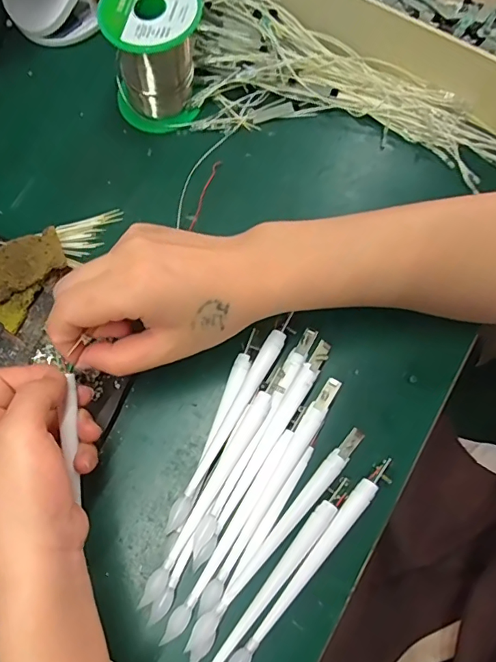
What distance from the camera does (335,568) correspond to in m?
0.276

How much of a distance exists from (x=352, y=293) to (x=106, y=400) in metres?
0.166

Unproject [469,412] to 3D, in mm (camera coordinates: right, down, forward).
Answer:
(519, 207, 1194)

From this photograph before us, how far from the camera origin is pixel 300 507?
11.13 inches

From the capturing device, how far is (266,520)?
0.923 ft

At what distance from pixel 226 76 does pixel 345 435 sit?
0.962 ft

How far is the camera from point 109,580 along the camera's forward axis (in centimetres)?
26.5

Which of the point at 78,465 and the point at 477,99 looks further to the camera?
the point at 477,99

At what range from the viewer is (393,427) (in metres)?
0.313

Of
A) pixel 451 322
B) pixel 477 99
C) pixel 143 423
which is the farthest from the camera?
pixel 477 99

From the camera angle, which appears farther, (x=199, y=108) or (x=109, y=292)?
(x=199, y=108)

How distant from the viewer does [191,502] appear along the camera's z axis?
0.900 feet

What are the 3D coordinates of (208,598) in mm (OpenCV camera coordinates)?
(-23, 157, 260)

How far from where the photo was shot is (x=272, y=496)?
286 mm

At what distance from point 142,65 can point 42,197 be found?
119mm

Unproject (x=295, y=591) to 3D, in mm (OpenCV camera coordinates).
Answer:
(28, 155, 269)

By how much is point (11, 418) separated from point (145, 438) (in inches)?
4.13

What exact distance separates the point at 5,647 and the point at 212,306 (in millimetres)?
190

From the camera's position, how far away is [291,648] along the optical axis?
0.258 meters

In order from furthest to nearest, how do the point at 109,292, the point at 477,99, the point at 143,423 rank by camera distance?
1. the point at 477,99
2. the point at 143,423
3. the point at 109,292

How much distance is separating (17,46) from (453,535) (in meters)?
0.571

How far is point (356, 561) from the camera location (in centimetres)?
27.9
